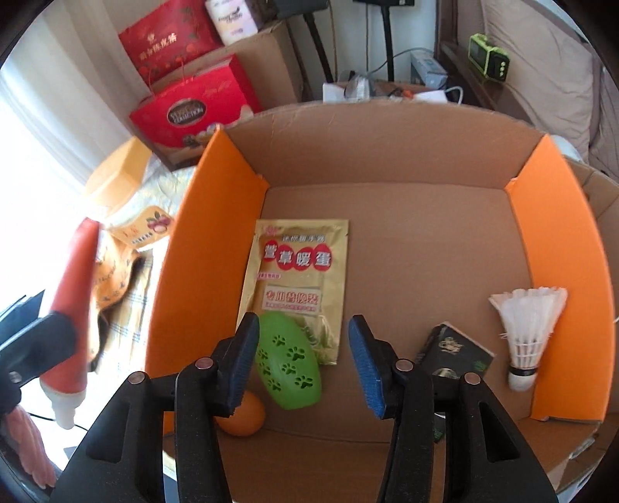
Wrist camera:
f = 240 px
Can you tell me which is farther away, pixel <219, 383> or the box floor at pixel <406, 252>? If it isn't there, say 'not visible'.
The box floor at pixel <406, 252>.
Give the pixel coordinates of the dark small carton. If it isn't there, say 'not visible'.
<452, 352>
Tell me if the gold sachet is nearer to the camera than 40 centimetres. Answer yes or no. If it isn't there, say 'not visible'.
Yes.
I want to know how far pixel <270, 78> is from pixel <192, 231>. A rough figure will do. Spell it out.
Fifty-four centimetres.
The orange ball or pixel <404, 396>: which one is farther away from the camera? If it isn't there, say 'not visible'.
The orange ball.
